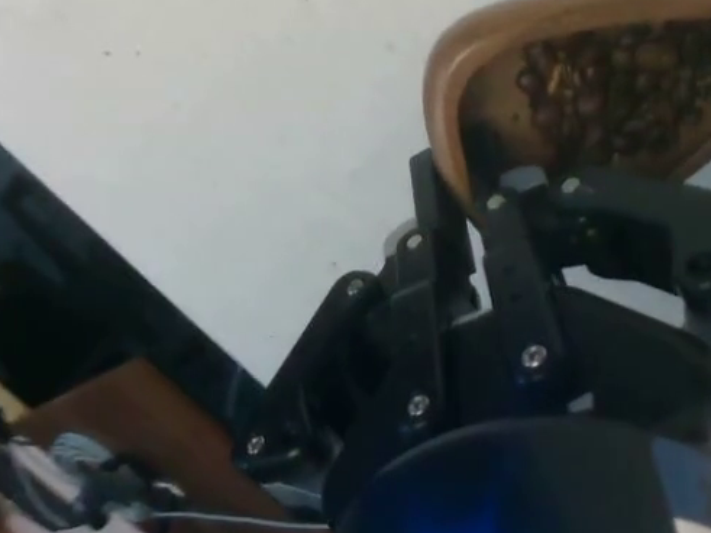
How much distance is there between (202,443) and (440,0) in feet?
2.101

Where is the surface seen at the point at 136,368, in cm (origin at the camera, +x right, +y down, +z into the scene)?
(-22.0, 10.3, 88.3)

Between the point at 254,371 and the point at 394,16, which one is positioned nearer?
the point at 394,16

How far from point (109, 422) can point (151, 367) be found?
16.7cm

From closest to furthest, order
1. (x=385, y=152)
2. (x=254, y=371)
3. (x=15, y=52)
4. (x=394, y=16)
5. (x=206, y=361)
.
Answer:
(x=394, y=16) → (x=385, y=152) → (x=15, y=52) → (x=254, y=371) → (x=206, y=361)

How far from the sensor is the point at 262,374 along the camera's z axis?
703mm

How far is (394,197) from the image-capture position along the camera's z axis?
501 mm

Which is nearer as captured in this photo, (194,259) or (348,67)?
(348,67)

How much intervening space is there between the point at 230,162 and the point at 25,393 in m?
0.919

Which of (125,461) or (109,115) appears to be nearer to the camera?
(109,115)

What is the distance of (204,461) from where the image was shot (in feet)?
3.131

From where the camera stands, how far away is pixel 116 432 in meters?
1.006

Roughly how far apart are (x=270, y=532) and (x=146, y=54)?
0.651 meters

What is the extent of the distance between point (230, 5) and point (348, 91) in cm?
7.4

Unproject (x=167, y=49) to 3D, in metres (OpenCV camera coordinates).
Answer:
(-0.106, -0.122, 0.503)

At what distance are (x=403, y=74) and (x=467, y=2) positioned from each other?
54mm

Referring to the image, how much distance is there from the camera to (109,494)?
1.036 m

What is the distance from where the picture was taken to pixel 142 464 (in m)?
1.036

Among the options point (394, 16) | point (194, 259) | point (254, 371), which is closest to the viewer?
point (394, 16)

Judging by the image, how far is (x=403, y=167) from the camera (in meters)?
0.482

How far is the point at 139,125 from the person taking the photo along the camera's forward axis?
0.559 meters

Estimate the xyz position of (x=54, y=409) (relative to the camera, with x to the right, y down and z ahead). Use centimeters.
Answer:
(-35.9, 17.0, 105.0)

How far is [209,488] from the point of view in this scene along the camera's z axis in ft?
3.279
